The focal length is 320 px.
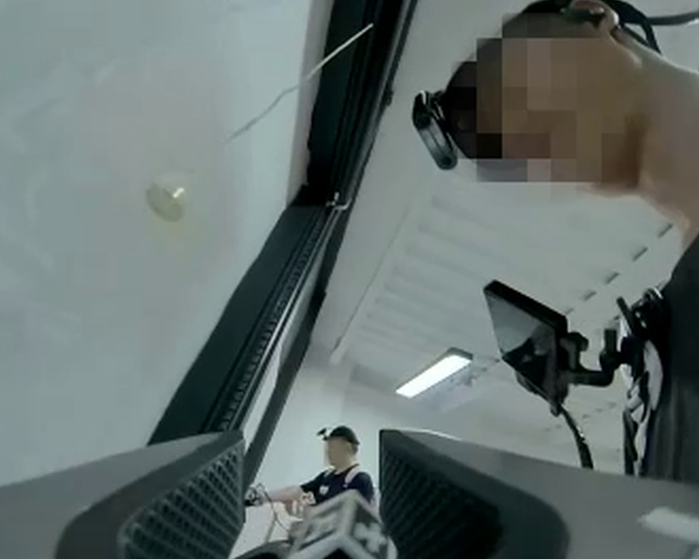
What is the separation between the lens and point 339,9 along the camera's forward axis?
0.398 m

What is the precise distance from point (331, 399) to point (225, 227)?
4324 millimetres

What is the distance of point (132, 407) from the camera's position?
0.276 meters

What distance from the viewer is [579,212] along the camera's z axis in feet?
5.065

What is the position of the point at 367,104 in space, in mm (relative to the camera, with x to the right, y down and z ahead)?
(36, -302, 516)

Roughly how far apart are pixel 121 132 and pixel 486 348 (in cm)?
321.8

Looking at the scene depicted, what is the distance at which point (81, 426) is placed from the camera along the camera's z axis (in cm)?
19.5

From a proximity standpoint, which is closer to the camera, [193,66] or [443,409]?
[193,66]

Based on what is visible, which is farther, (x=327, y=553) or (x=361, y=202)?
(x=361, y=202)

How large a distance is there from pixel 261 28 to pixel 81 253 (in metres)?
0.266

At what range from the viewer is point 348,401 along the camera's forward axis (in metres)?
4.397

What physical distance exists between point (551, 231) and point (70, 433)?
2.089 metres

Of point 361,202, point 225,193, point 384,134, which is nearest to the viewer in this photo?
point 225,193

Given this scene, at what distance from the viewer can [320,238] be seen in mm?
638

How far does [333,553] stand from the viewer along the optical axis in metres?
0.215

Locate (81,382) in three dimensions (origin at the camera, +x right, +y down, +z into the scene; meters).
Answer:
(-0.202, 0.079, 0.188)

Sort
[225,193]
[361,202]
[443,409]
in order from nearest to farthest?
[225,193]
[361,202]
[443,409]

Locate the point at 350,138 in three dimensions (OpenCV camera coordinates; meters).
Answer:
(0.005, -0.258, 0.560)

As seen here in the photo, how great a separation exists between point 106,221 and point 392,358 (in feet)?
12.281

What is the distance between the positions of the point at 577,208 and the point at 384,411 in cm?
371.6

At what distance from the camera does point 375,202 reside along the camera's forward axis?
1.947m

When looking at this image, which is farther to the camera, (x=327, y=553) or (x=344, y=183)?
(x=344, y=183)

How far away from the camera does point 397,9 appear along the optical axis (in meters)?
0.387
